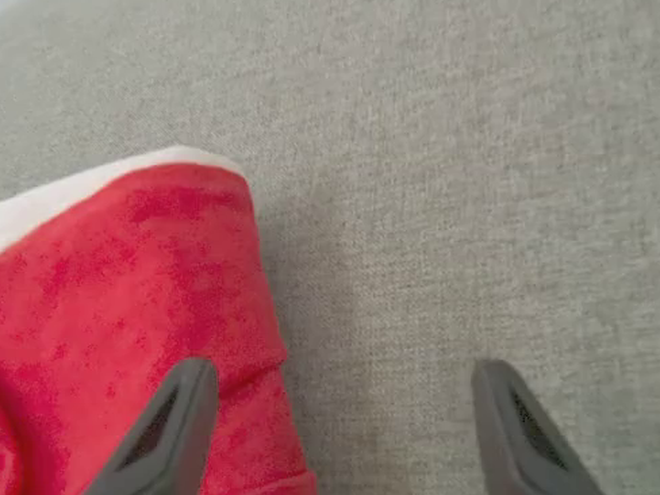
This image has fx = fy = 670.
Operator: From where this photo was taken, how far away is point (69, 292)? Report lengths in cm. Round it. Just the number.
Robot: 15
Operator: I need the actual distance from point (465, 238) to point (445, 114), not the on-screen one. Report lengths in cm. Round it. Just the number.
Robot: 4
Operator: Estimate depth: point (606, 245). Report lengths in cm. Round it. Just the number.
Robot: 13
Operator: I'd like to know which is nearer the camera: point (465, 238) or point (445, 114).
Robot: point (465, 238)
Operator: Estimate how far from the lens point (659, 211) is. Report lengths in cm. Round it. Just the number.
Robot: 13
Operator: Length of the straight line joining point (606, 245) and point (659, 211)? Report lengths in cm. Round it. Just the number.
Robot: 1
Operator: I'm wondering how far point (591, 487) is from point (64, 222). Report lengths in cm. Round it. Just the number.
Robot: 12
